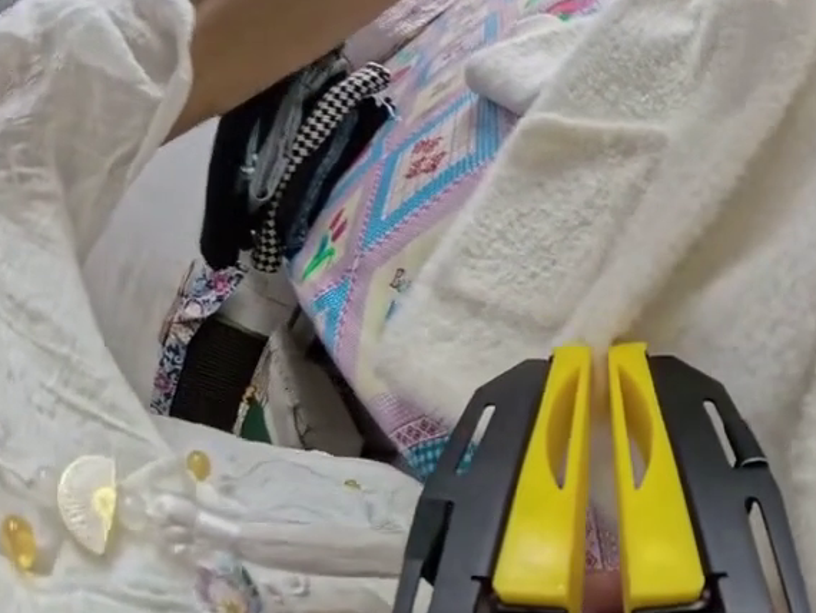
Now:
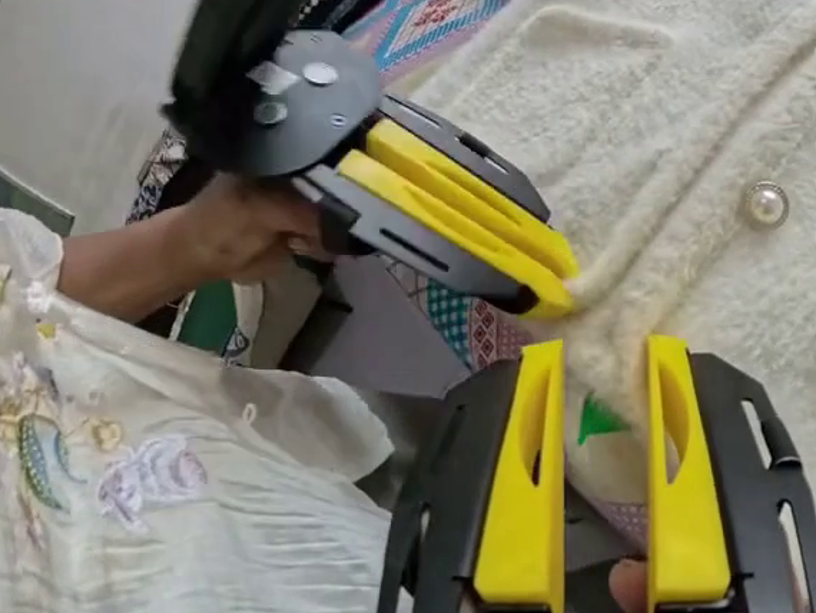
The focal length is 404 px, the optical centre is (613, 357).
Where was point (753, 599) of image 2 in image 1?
on the gripper
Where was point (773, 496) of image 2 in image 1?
on the gripper
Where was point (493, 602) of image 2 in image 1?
on the gripper
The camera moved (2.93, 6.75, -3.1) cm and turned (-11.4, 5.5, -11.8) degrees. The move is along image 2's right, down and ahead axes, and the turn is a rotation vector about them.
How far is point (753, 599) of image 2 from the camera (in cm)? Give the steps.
In image 1: it moves with the camera, so can't triangulate
Depth by eye ≈ 5.7 cm
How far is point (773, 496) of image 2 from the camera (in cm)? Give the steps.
In image 1: it moves with the camera, so can't triangulate
Depth by eye ≈ 7.3 cm
